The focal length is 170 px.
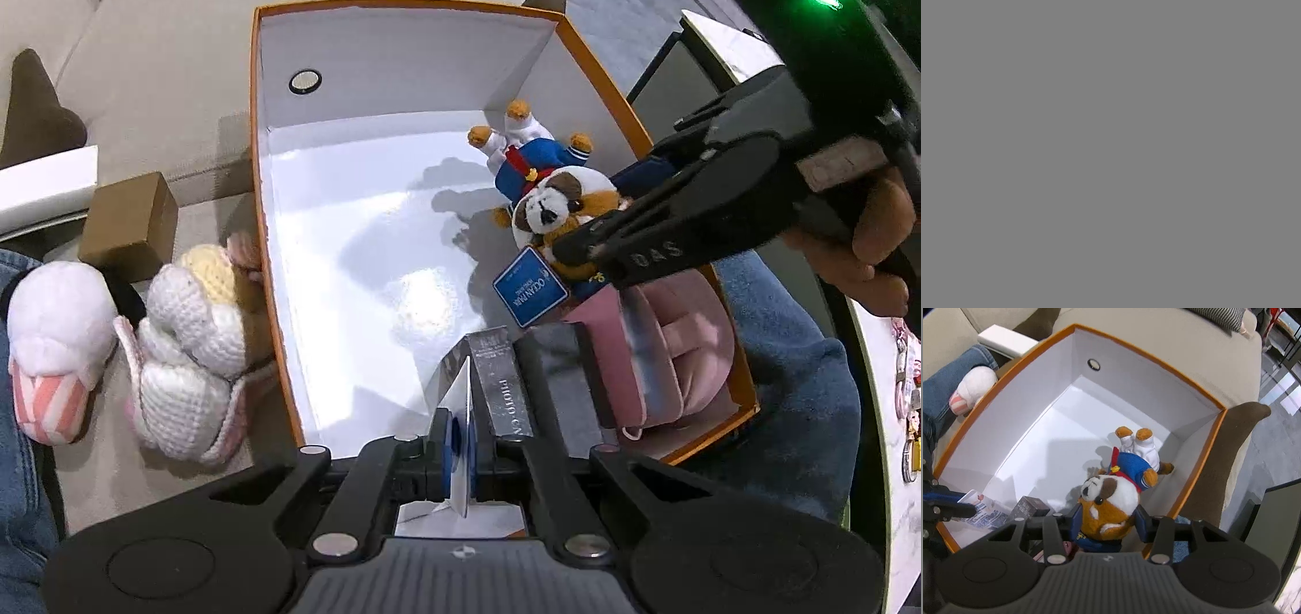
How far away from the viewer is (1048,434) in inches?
9.74

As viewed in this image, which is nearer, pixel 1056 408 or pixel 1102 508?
pixel 1102 508

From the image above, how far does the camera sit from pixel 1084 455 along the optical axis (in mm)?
236

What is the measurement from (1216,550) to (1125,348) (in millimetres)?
213

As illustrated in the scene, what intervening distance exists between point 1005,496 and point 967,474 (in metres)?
0.068

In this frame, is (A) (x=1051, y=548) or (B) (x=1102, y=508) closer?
(A) (x=1051, y=548)

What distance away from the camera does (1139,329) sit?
30.7 centimetres

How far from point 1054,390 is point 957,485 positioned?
20.0 cm

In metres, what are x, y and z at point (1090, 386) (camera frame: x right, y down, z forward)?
(-0.031, -0.133, 0.264)

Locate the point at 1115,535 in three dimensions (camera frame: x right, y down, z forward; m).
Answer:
(0.005, 0.048, 0.121)

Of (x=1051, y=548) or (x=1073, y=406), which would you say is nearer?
(x=1051, y=548)

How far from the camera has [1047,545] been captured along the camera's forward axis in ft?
0.215

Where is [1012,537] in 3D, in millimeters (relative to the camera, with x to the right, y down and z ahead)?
(-42, 30, 65)

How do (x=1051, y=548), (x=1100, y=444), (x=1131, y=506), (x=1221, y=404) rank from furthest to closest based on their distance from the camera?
(x=1100, y=444) → (x=1221, y=404) → (x=1131, y=506) → (x=1051, y=548)

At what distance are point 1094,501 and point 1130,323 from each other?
419 mm

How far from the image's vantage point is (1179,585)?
41 mm

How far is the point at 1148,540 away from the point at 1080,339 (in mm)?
246

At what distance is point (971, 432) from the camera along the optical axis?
16.1cm

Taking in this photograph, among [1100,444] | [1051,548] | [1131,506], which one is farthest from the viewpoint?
[1100,444]

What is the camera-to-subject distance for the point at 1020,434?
247 mm

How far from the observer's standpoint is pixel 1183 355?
28.4cm

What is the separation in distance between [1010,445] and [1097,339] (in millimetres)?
199

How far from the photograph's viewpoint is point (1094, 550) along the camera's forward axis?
0.419ft
